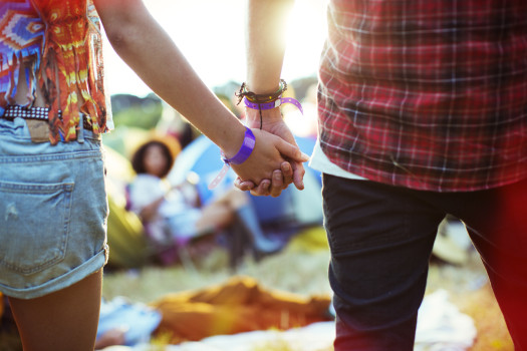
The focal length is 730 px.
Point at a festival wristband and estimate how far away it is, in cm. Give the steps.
Position in the image: (236, 157)
Endpoints: (209, 189), (253, 134)
Apparent size = √((253 - 209)² + (189 - 134)²) = 70 px
Physical size ≈ 11.6 cm
Distance = focal length · physical size / apparent size = 730 · 11.6 / 70 = 121.0 cm
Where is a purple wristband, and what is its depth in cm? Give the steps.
Position in the image: (273, 103)
Endpoints: (245, 104), (300, 104)
Apparent size = 300 - 245 = 55 px
Physical size ≈ 9.8 cm
Distance = focal length · physical size / apparent size = 730 · 9.8 / 55 = 130.1 cm
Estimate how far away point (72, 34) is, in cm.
102.0
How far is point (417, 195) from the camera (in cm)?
104.6
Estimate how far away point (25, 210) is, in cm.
96.8
